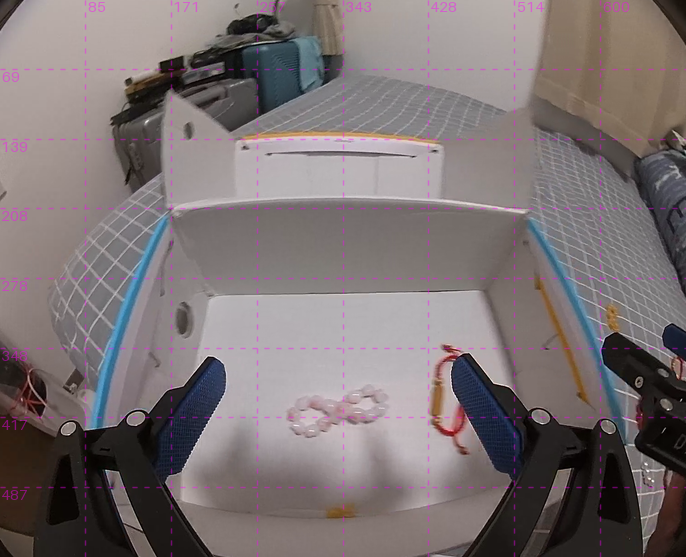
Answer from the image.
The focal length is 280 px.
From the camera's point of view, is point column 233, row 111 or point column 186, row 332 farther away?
point column 233, row 111

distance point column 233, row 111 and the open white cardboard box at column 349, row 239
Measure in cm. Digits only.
75.5

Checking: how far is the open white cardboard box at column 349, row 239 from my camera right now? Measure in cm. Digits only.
24.5

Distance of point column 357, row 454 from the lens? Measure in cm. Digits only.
19.9

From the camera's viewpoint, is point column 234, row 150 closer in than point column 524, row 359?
No.

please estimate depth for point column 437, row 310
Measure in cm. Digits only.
29.5

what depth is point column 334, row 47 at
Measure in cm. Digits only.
87.3

